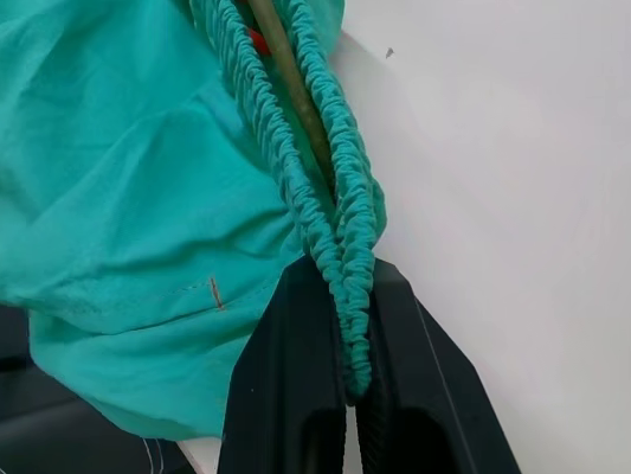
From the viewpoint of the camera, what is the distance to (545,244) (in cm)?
18.5

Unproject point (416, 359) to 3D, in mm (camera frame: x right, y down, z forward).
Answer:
(14, 17, 66)

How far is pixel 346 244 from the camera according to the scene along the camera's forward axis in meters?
0.077

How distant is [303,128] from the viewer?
9.0 cm

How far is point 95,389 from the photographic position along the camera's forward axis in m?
0.115

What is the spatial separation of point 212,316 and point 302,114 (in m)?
0.052

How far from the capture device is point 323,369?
0.062m

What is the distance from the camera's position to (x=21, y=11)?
0.136 metres

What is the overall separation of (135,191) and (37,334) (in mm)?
49

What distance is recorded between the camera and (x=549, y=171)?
19.4cm

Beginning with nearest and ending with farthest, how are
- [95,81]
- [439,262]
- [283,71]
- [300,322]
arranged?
[300,322], [283,71], [95,81], [439,262]

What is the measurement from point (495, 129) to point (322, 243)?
5.87 inches

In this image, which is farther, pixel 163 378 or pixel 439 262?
pixel 439 262

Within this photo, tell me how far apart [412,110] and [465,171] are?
34 mm

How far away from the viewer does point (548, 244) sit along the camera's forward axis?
18.5 centimetres

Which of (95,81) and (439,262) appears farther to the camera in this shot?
(439,262)

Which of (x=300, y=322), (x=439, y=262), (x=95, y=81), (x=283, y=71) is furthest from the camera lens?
(x=439, y=262)

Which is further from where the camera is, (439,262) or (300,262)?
(439,262)

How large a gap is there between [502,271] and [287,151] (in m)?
0.124

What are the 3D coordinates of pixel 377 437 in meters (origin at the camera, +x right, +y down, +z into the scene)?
(0.008, 0.027, 0.065)

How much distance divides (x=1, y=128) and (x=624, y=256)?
0.723ft

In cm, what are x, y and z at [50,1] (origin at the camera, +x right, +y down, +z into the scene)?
(-8.1, -7.2, 13.4)

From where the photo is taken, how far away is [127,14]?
135 millimetres
